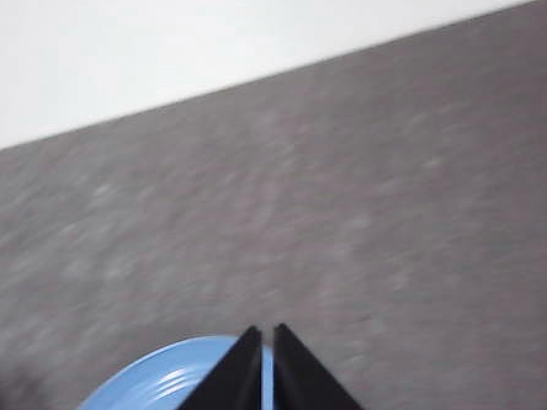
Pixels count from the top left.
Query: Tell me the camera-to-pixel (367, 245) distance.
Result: 44.7 cm
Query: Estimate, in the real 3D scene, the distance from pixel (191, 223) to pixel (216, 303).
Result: 12.7 cm
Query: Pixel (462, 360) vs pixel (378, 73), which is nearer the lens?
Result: pixel (462, 360)
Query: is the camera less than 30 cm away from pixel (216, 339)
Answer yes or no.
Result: no
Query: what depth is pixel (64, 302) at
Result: 54.2 cm
